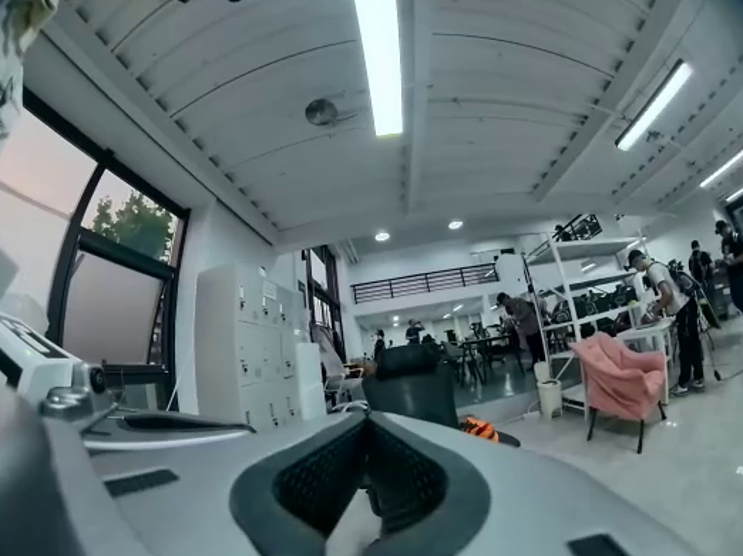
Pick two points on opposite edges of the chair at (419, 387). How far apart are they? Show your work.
Actual span ≈ 51.2 cm
Endpoints: (363, 387), (453, 387)
Apparent span = 453 - 363 = 90 px
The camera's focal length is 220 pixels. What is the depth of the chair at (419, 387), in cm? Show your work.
Distance from the camera = focal length * actual span / apparent span = 220 * 51.2 / 90 = 125.2 cm
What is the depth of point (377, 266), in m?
5.29
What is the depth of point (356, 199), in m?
2.45
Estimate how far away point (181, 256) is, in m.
1.53
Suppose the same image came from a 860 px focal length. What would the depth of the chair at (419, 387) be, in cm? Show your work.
Distance from the camera = focal length * actual span / apparent span = 860 * 51.2 / 90 = 489.2 cm
